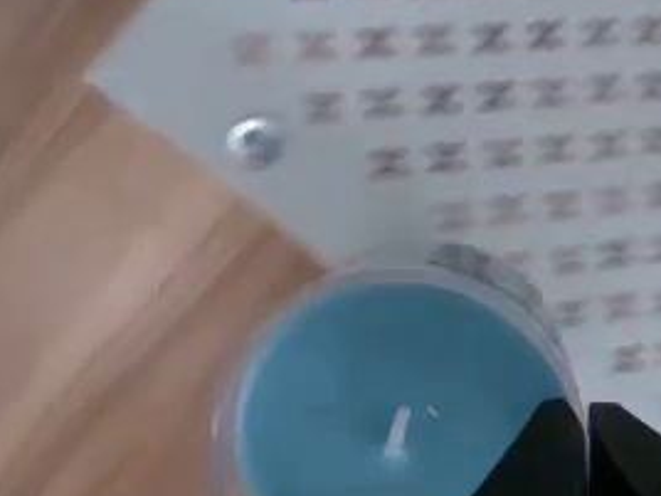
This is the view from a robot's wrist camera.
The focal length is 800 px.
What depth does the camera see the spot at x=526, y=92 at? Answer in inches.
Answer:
Approximately 6.2 inches.
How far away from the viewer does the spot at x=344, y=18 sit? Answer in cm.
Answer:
Approximately 15.6 centimeters.
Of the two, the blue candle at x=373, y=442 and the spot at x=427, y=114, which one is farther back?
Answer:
The spot at x=427, y=114.
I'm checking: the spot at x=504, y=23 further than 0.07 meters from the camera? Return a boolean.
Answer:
True
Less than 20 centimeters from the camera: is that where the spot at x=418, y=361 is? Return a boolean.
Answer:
True
